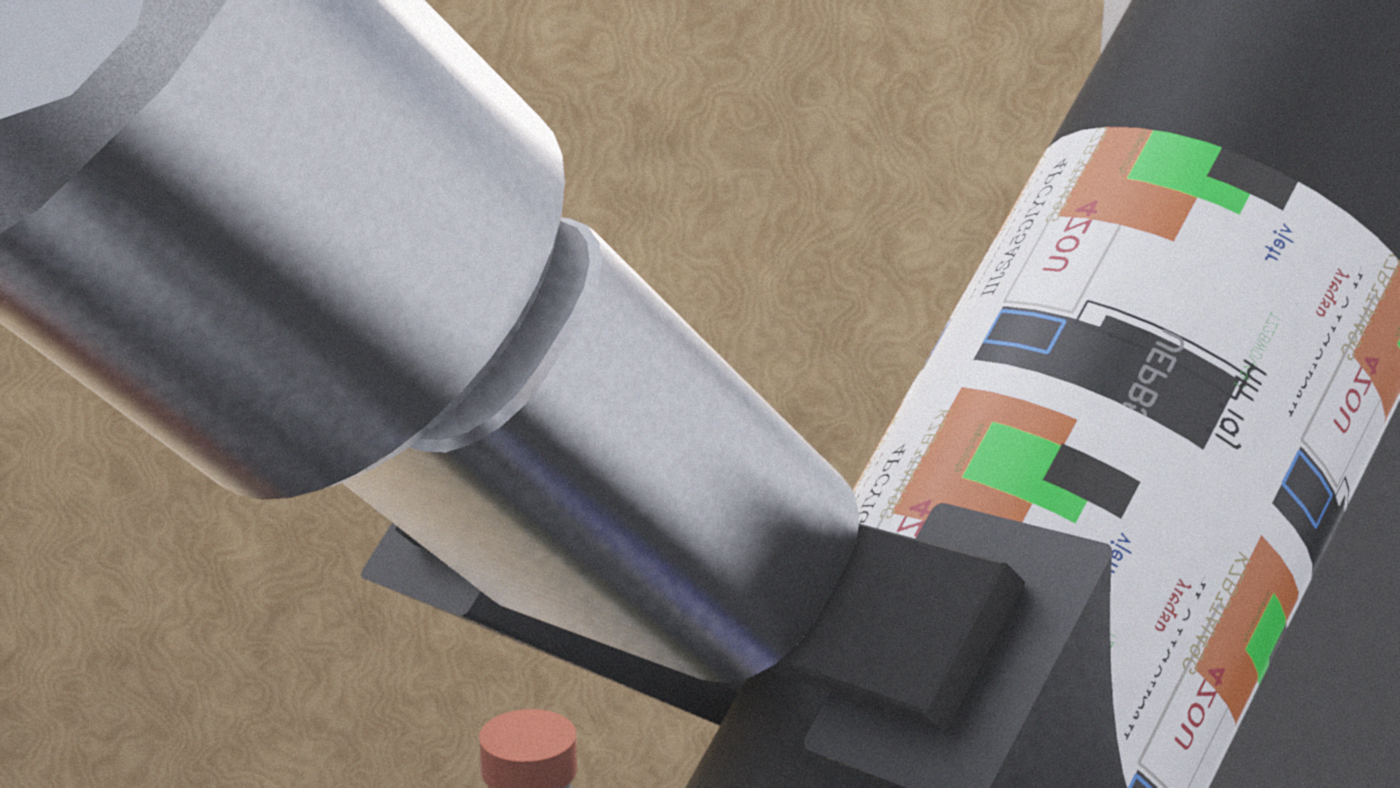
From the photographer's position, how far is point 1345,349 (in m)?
0.362

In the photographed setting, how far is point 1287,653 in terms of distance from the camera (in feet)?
9.568

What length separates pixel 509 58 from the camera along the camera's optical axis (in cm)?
97.5

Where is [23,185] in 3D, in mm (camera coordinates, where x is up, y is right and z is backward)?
(20, -66, -214)

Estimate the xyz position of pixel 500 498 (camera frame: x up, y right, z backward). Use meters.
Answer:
(-0.013, -0.024, -0.264)

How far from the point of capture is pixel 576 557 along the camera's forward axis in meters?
0.273

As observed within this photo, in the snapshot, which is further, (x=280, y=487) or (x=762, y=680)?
(x=762, y=680)

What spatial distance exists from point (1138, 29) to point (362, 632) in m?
0.757

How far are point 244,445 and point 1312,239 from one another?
7.44 inches

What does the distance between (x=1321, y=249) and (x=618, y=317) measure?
0.151m

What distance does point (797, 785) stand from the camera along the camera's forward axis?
1.109ft

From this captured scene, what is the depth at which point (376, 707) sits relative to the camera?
3.620 feet

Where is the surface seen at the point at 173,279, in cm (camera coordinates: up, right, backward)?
(1.2, -5.6, -23.5)

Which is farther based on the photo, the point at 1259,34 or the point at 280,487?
the point at 1259,34

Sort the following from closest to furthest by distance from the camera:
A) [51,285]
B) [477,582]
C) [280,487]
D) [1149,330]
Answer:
[51,285]
[280,487]
[477,582]
[1149,330]

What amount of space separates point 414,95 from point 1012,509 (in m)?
0.139

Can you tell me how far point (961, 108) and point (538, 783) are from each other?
1.434ft

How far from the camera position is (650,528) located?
0.887 ft

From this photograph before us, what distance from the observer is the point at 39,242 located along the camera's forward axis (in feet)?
0.756

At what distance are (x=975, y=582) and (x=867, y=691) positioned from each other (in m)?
0.019

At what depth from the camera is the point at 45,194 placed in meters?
0.215

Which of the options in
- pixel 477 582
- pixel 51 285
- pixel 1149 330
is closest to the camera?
pixel 51 285

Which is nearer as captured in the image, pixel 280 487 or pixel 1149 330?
pixel 280 487
